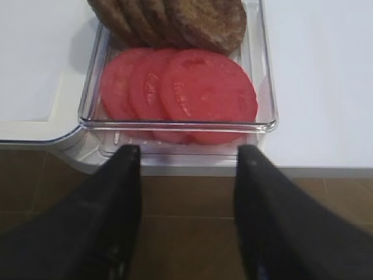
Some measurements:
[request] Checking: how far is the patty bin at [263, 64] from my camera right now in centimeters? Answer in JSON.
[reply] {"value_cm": 36.1}
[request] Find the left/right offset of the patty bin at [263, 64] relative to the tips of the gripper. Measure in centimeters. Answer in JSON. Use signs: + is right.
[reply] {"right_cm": 6.8}
